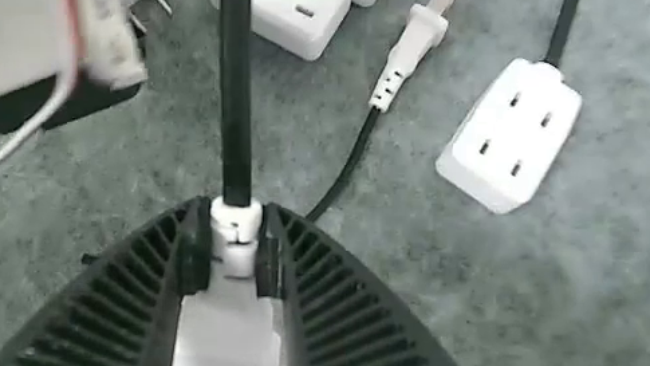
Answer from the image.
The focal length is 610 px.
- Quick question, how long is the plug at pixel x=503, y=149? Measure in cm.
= 5.3
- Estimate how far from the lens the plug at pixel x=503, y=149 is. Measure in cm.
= 20.6
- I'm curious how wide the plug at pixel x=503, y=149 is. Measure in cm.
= 3.1
